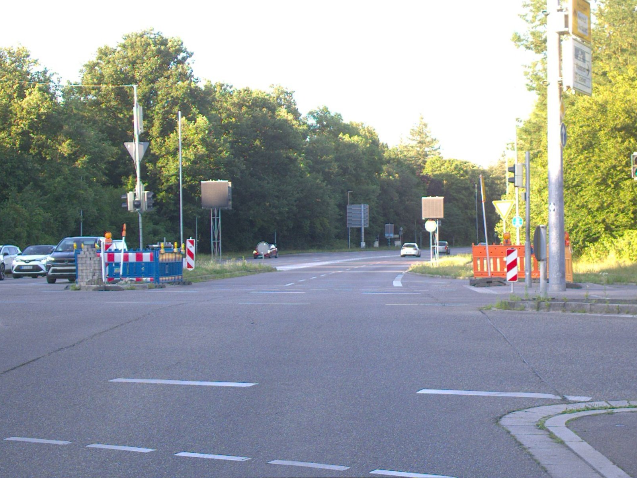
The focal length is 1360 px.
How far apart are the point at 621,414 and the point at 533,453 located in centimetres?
193

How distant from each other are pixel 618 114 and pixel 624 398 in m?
50.3

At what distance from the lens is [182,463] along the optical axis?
8.60 m

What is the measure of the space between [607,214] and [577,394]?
4833 centimetres

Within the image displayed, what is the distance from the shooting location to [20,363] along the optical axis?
15.1 metres

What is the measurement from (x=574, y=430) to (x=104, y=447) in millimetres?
3380

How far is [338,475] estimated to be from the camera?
823 cm

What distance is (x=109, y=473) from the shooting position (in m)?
8.35

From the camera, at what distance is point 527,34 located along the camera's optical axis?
7786cm

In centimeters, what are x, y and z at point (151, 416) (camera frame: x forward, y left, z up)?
(1069, 130, -138)

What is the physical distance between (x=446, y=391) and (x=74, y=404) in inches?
129

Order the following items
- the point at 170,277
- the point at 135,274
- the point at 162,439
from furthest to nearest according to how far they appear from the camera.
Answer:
the point at 135,274 > the point at 170,277 > the point at 162,439

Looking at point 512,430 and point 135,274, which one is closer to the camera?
point 512,430

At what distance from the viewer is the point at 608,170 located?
58.1m

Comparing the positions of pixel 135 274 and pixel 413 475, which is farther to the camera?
pixel 135 274

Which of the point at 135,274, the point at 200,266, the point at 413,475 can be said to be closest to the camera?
the point at 413,475

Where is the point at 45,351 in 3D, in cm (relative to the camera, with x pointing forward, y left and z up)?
(1641, 327, -134)

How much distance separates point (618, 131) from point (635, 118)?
35.8 inches

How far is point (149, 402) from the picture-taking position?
1161 centimetres

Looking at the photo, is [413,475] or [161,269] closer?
[413,475]

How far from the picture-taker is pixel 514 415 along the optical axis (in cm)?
1076

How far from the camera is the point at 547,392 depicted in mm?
11901

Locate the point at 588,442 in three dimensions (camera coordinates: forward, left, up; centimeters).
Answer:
(939, -186, -140)
